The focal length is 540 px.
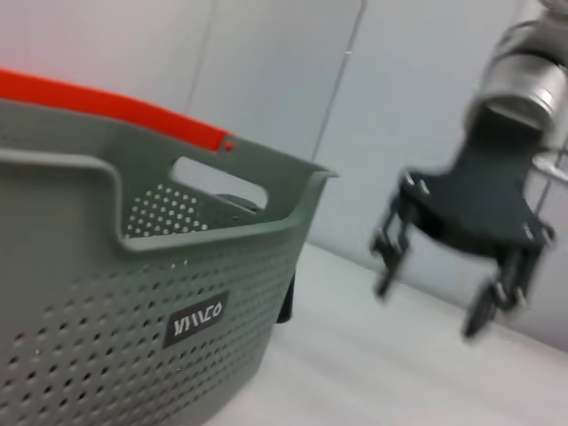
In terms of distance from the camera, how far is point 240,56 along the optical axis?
2.482 ft

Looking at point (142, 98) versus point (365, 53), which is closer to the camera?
point (142, 98)

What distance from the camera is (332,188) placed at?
3.293ft

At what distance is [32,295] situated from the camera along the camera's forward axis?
206 millimetres

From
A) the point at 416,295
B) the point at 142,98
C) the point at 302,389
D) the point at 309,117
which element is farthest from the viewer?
the point at 309,117

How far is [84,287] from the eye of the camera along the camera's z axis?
0.226 m

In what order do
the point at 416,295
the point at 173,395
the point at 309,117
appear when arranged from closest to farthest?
1. the point at 173,395
2. the point at 416,295
3. the point at 309,117

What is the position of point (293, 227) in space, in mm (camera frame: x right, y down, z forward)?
(10, 8, 375)

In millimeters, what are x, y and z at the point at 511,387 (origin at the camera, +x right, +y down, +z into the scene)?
(266, 195, 624)

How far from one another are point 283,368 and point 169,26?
387mm

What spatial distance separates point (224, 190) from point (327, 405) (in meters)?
0.420

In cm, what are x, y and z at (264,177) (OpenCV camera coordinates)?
(-1.2, -3.7, 49.6)

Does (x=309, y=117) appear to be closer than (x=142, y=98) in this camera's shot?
No

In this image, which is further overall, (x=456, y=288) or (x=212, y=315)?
(x=456, y=288)

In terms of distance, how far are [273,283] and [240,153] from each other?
150mm

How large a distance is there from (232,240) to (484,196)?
0.215 metres

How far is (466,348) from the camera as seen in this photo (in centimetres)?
70.7

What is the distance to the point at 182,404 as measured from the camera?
0.336 meters

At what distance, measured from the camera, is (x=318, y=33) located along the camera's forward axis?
95.1 centimetres

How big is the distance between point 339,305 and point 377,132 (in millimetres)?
377

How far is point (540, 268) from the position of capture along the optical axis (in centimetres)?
85.9

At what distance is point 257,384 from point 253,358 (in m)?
0.040

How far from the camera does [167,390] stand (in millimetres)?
314
